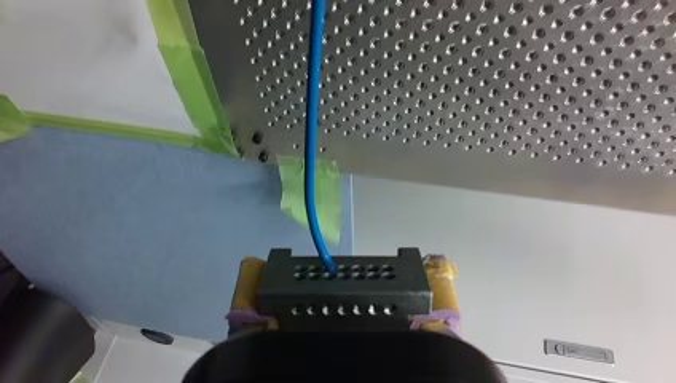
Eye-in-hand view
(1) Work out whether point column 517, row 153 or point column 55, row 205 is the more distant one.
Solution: point column 55, row 205
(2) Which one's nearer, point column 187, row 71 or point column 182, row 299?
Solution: point column 187, row 71
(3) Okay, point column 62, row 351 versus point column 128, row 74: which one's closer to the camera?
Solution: point column 128, row 74
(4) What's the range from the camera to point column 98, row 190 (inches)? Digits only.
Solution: 27.1
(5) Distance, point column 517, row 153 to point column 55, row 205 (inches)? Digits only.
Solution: 26.2
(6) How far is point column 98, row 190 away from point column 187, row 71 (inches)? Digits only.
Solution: 12.6
